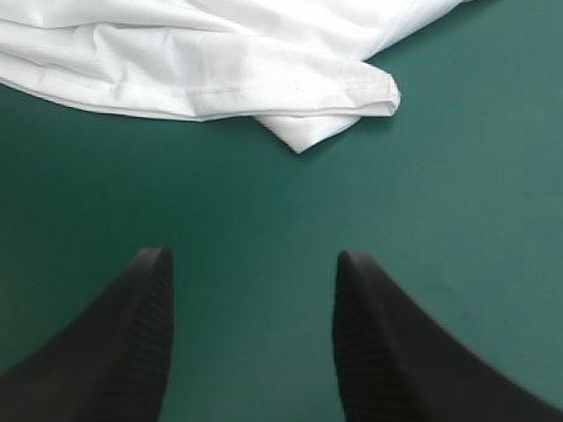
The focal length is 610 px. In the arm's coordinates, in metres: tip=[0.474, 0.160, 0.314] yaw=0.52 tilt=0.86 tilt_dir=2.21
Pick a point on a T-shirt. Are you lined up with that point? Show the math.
T-shirt: pixel (137, 3)
Where the gripper would land, going straight down: (299, 398)
Gap right in the picture ≈ -0.102 m
Gap up in the picture ≈ 0.243 m
Picture right, in the arm's axes = (cos(yaw), sin(yaw)) = (cos(0.52), sin(0.52)) = (0.868, 0.497)
Picture up, in the arm's axes = (-sin(yaw), cos(yaw)) = (-0.497, 0.868)
Move = gap right · picture right + gap up · picture up = -0.102 · (0.868, 0.497) + 0.243 · (-0.497, 0.868) = (-0.209, 0.160) m
Goal = tip + move = (0.474, 0.160) + (-0.209, 0.160) = (0.265, 0.320) m
Length of the move = √((-0.209)² + 0.160²) = 0.263 m
Lined up (within 0.02 m)? 0.263 ≥ 0.02, so no
